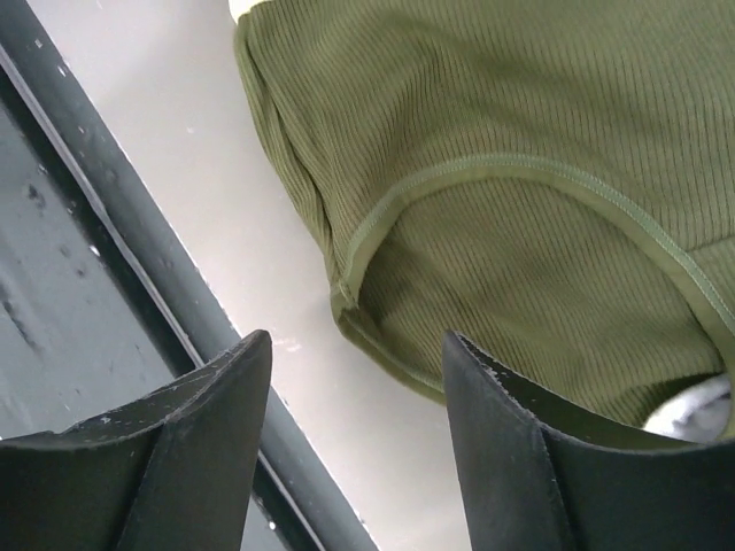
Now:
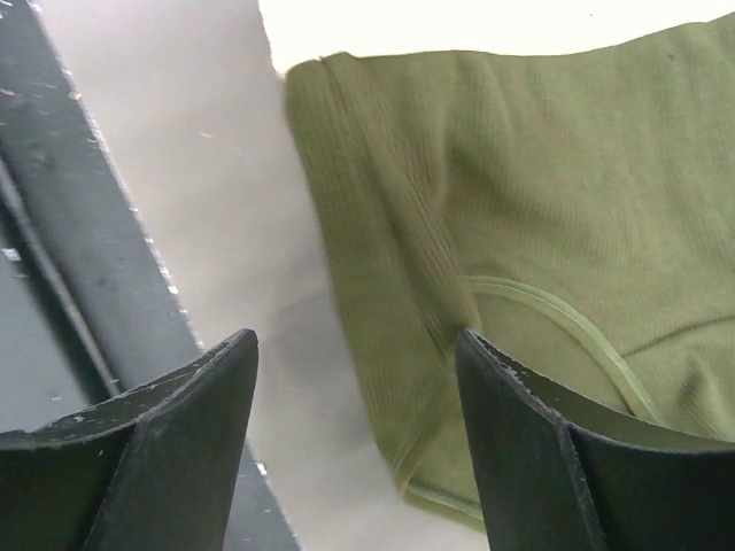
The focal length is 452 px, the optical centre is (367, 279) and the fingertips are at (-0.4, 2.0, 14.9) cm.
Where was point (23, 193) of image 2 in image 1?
[105, 202]
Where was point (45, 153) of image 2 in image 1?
[110, 169]
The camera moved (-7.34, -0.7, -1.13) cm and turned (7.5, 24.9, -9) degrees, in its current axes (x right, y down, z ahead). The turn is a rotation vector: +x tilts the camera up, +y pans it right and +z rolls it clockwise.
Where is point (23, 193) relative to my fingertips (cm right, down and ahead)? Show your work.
In image 1: (105, 202)
Lens distortion: small
With the camera's turn undone = (105, 202) rotated by (-7.5, -24.9, 9) degrees = (-240, 162)
Disparity in x = -240 − 23 = -263 px
Pixels from centre = -240 − 367 = -607 px
Depth = (focal length × move right − pixels from centre × move ahead) ÷ disparity = (452 × (-7.34) − (-607) × (-1.13)) ÷ (-263) = (-3317.68 − 685.91) ÷ (-263) = -4003.59 ÷ (-263) = 15.2 cm
Right of the camera ≈ -11.8 cm
Down from the camera ≈ -2.9 cm
From the fingertips = (right, down, depth) − fingertips = (-11.8, -2.9, 15.2) − (-0.4, 2.0, 14.9) = (-11.4, -4.9, 0.3) cm
If I closed now, would that point be between the fingertips? no
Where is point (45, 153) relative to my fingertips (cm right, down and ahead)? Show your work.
In image 1: (110, 169)
Lens distortion: small
With the camera's turn undone = (110, 169) rotated by (-7.5, -24.9, 9) degrees = (-214, 120)
Disparity in x = -214 − 45 = -259 px
Pixels from centre = -214 − 367 = -581 px
Depth = (focal length × move right − pixels from centre × move ahead) ÷ disparity = (452 × (-7.34) − (-581) × (-1.13)) ÷ (-259) = (-3317.68 − 656.53) ÷ (-259) = -3974.21 ÷ (-259) = 15.3 cm
Right of the camera ≈ -11.1 cm
Down from the camera ≈ -4.4 cm
From the fingertips = (right, down, depth) − fingertips = (-11.1, -4.4, 15.3) − (-0.4, 2.0, 14.9) = (-10.7, -6.4, 0.4) cm
If I closed now, would that point be between the fingertips? no
